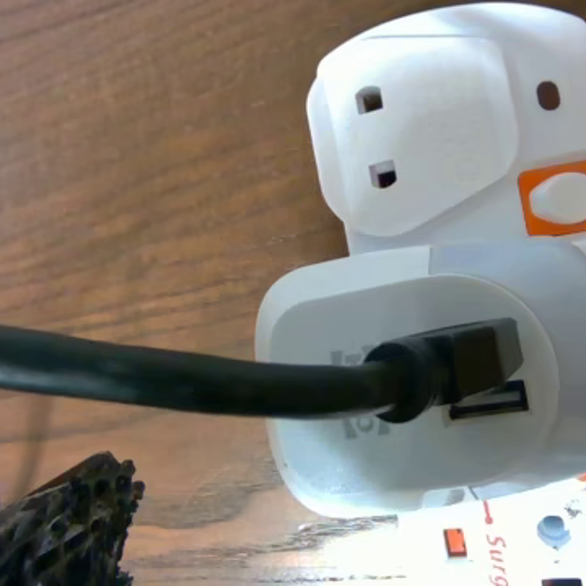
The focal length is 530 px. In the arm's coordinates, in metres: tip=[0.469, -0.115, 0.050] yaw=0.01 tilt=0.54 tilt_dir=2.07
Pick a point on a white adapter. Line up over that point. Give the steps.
White adapter: pixel (363, 466)
Going straight down, the gripper lands at: (370, 484)
Offset right in the image ~ -0.002 m
Offset up in the image ~ 0.003 m
Image right, in the arm's axes = (cos(yaw), sin(yaw)) = (cos(0.01), sin(0.01)) = (1.000, 0.010)
Image up, in the arm's axes = (-sin(yaw), cos(yaw)) = (-0.010, 1.000)
Move = offset right * image right + offset up * image up = -0.002 * (1.000, 0.010) + 0.003 * (-0.010, 1.000) = (-0.002, 0.003) m
New position = tip + move = (0.469, -0.115) + (-0.002, 0.003) = (0.467, -0.112) m
Length of the move = sqrt((-0.002)**2 + 0.003**2) = 0.004 m
Lined up before moving (within 0.02 m)? 0.004 < 0.02, so yes
